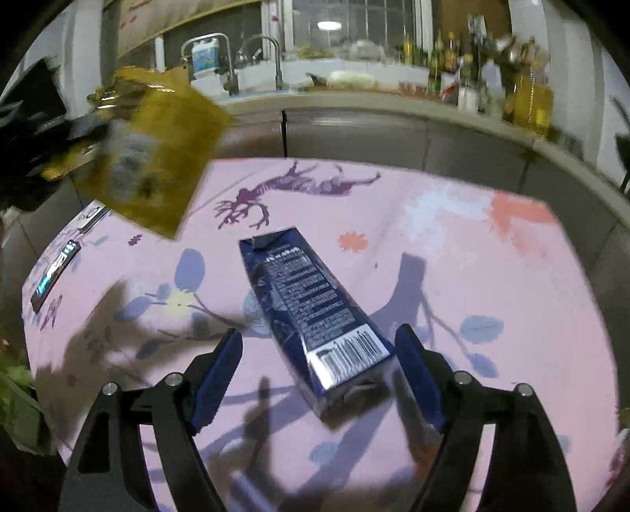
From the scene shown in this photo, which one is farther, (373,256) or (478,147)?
(478,147)

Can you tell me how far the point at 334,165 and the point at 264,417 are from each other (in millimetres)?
394

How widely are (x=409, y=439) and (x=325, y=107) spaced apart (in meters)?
0.636

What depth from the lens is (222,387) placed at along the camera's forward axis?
85 mm

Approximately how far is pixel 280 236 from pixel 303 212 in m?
0.125

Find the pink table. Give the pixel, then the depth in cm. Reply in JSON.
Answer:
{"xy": [473, 276], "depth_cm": 19.0}

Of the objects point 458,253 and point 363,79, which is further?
point 363,79

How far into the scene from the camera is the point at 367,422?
0.117 meters

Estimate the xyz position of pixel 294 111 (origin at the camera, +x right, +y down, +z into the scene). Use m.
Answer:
(-0.054, -0.397, 0.520)

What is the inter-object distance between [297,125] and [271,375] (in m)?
0.593

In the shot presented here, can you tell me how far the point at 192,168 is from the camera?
106 millimetres

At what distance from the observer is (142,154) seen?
9.0cm

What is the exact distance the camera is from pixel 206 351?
0.156m

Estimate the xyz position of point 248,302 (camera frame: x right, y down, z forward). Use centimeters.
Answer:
(-5.4, 2.8, 18.7)

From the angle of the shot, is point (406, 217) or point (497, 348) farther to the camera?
point (406, 217)

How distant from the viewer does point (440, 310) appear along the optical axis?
168 mm

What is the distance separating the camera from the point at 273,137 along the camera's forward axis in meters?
0.567

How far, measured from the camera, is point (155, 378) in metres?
0.138
